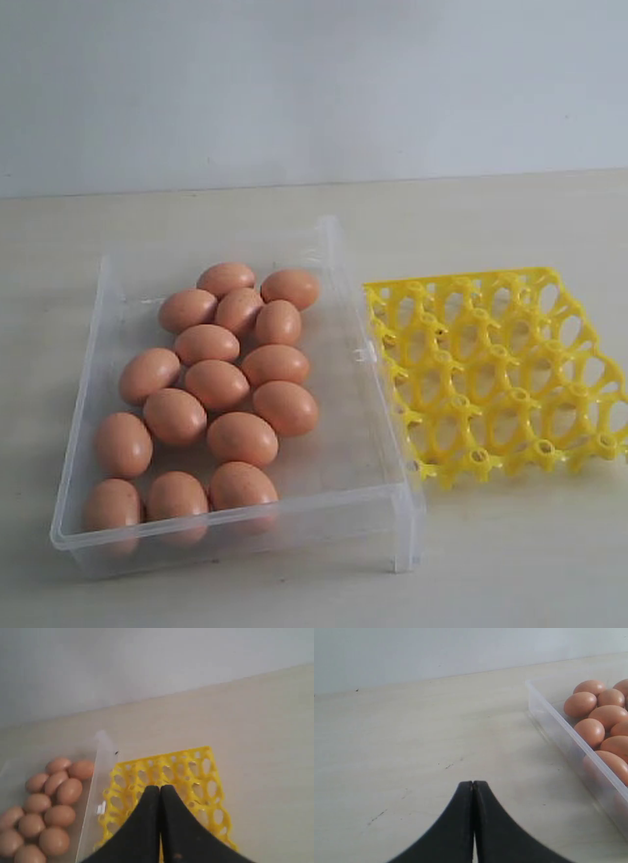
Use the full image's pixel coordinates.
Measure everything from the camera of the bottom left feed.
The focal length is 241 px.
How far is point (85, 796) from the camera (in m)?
0.482
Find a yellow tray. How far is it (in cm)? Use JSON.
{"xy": [201, 770], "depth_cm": 41.9}
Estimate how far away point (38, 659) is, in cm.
58.8
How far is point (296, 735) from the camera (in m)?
0.450
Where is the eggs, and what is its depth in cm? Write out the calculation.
Location: (59, 815)
Edge pixels: (45, 814), (74, 817)
Apparent size = √((74 − 45)² + (817 − 814)²) = 29 px
True size ≈ 4.9 cm
Depth = focal length × true size / apparent size = 241 × 4.9 / 29 = 40.7 cm
